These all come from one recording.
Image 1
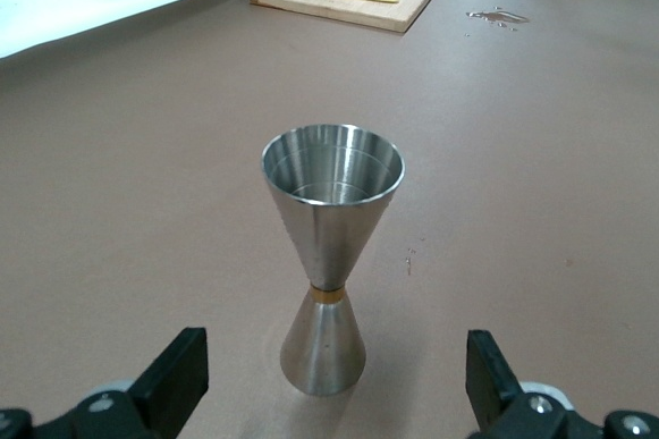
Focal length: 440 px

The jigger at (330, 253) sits 3.7 centimeters from the gripper's fingertips.
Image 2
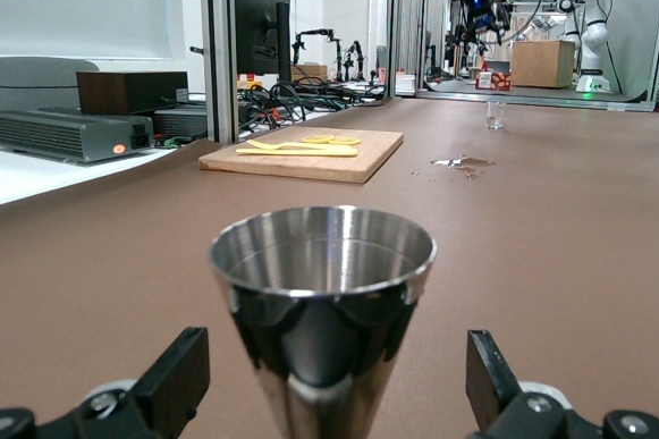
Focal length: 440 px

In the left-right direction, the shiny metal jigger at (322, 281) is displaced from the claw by 0.6 centimeters left.
